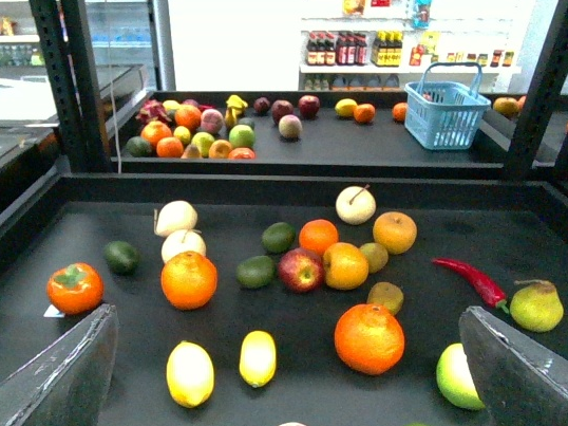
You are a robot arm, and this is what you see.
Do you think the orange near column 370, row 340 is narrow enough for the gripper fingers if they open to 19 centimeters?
yes
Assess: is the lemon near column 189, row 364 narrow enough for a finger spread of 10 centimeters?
yes
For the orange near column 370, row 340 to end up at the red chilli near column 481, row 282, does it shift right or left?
right
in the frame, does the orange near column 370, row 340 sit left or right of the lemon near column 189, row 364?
right
